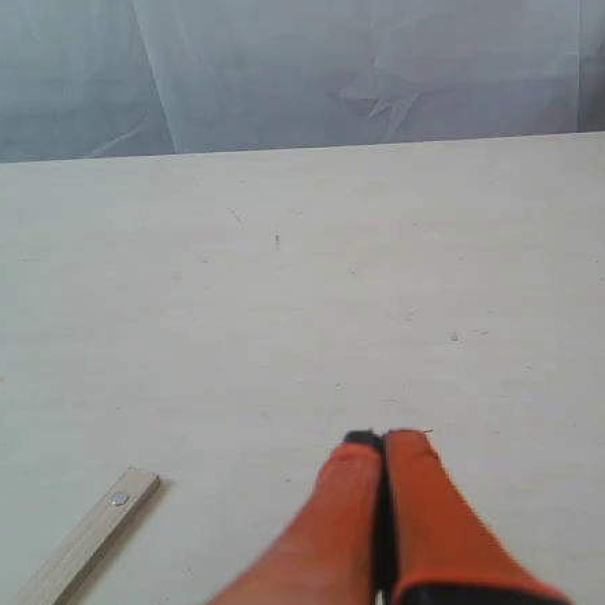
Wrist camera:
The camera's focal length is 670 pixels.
> lateral/vertical alignment correction for the holed stick @ (x=74, y=563)
A. 5.4 inches right / 5.7 inches down
B. 5.4 inches right / 5.7 inches up
C. 5.4 inches left / 5.7 inches up
D. 5.4 inches left / 5.7 inches down
D
> What advance is still needed to bring the fingertips level with the holed stick @ (x=74, y=563)?
A. 2.8 inches
B. 5.6 inches
B
